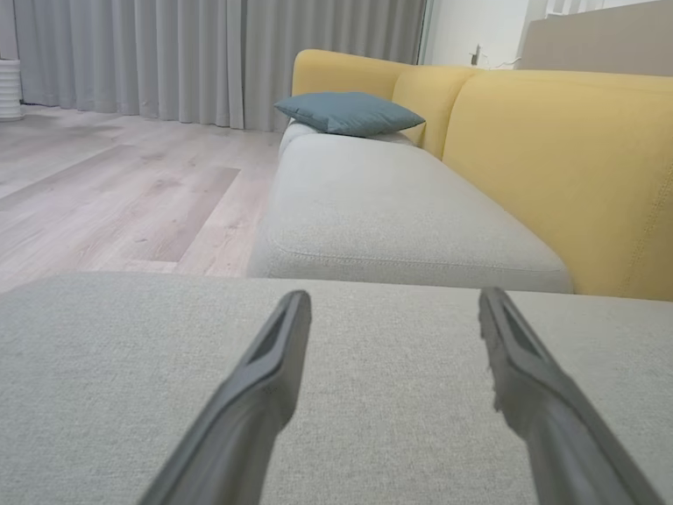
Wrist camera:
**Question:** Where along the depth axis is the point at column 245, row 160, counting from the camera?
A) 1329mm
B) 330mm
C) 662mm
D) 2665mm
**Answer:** D

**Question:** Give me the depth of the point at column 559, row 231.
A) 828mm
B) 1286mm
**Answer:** A

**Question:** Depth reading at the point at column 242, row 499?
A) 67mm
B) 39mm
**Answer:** A

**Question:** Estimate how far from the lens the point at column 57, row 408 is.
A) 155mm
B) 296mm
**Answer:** B

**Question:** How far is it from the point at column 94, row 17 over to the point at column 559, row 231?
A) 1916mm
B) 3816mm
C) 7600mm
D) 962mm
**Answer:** B

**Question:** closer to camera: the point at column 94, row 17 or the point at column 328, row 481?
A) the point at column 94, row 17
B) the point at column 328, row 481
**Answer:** B

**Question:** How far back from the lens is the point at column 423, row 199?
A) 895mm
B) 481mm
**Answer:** A

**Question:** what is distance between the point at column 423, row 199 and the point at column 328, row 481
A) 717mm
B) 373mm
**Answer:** A

